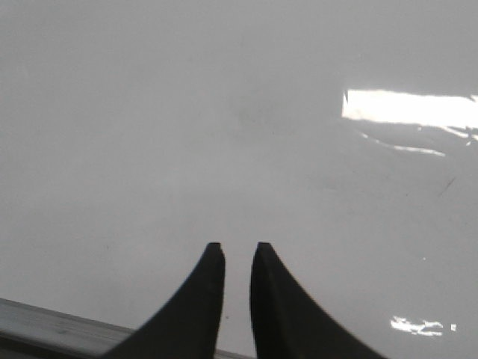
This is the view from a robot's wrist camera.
Operator: How far do the arm's fingertips sit from the blank board at pixel (187, 113), in inches? Tell me briefly.
Robot: Close to 6.4 in.
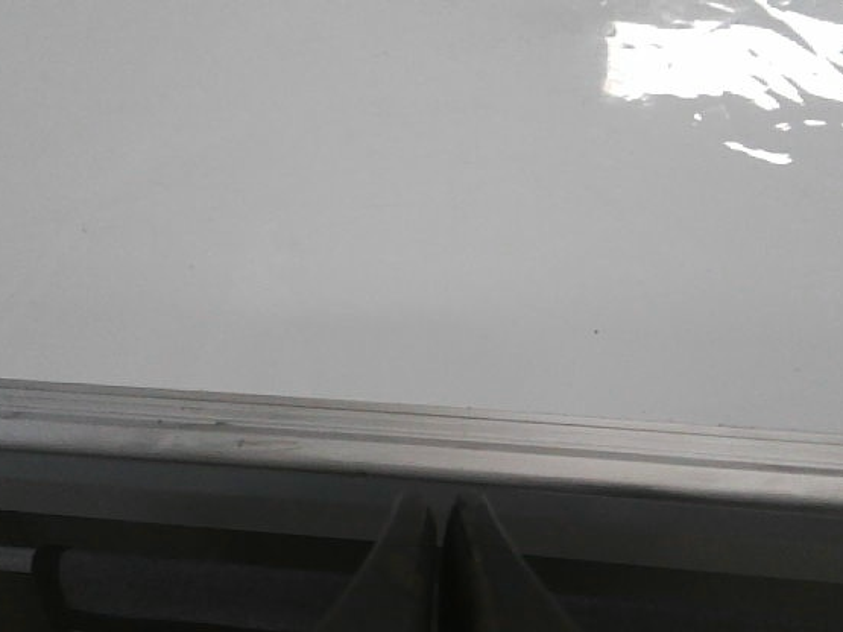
Operator: How far do the arm's fingertips sit from the rail at pixel (439, 447), in inches? Tell me briefly.
Robot: Close to 3.1 in.
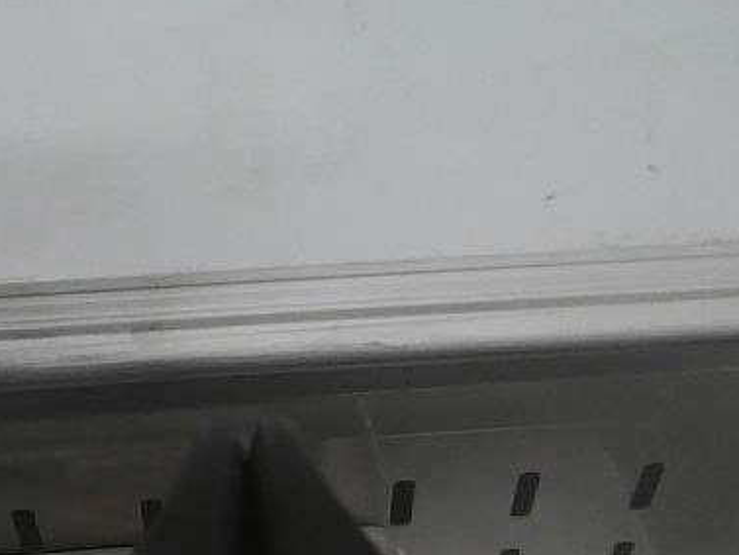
Operator: How far do the arm's fingertips sit from the board at pixel (244, 83), in inches? Tell me briefly.
Robot: Close to 4.3 in.
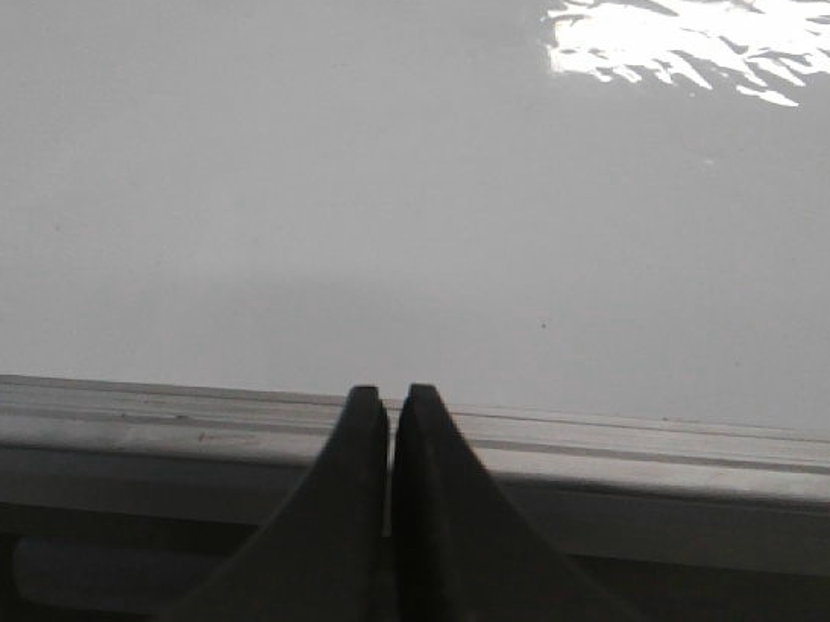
Operator: How far do the arm's fingertips sit from the board at pixel (284, 152), in inches? Tell me briefly.
Robot: Close to 5.2 in.
